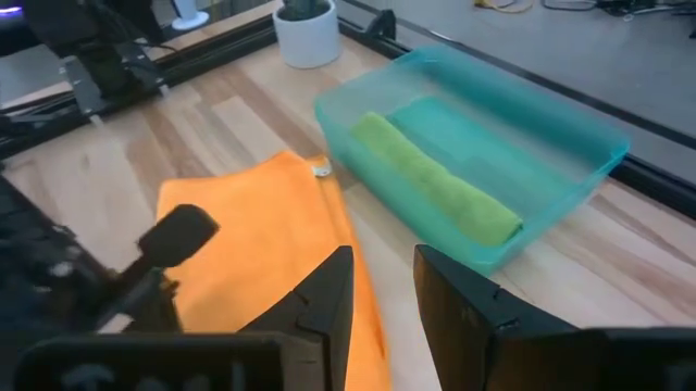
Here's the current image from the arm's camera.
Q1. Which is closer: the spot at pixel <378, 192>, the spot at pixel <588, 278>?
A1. The spot at pixel <588, 278>, I think.

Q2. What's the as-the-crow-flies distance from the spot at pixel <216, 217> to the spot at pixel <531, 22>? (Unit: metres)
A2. They're about 2.667m apart.

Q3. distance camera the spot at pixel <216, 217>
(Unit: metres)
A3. It's roughly 0.378m from the lens.

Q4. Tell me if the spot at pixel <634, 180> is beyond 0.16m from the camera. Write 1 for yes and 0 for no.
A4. 1

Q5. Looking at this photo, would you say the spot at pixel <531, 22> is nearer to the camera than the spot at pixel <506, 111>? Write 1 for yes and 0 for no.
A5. 0

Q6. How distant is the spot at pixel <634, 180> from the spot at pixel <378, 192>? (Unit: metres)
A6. I'd say 0.251m.

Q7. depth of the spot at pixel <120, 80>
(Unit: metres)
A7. Its depth is about 0.527m.

